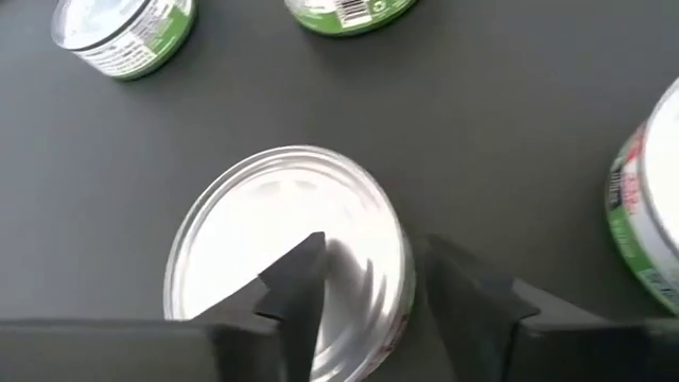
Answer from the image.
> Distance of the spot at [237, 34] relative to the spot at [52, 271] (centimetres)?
Around 17.3 centimetres.
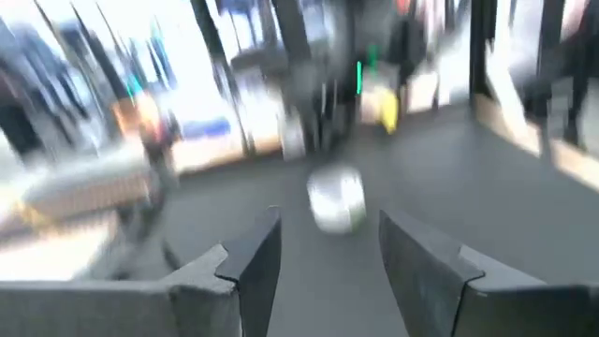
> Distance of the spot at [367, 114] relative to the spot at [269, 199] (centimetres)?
Around 24.5 centimetres.
